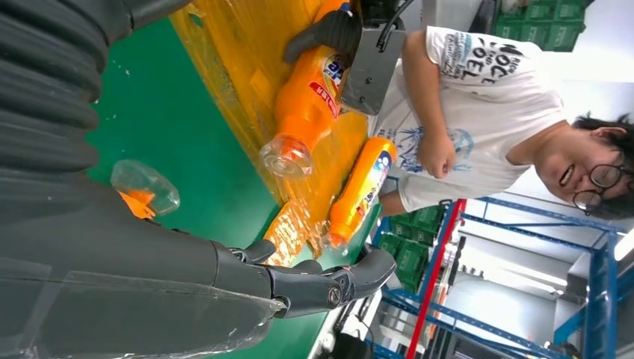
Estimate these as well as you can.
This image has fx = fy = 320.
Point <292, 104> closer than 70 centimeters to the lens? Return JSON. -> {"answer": true}
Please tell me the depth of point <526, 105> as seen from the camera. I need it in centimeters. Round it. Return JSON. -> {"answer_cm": 63}
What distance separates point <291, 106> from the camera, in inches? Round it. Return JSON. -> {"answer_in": 15}
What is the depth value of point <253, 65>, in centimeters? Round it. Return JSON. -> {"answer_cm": 38}
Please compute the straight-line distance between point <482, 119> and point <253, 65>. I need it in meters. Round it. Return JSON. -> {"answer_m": 0.51}
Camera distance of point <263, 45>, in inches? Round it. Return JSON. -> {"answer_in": 15}
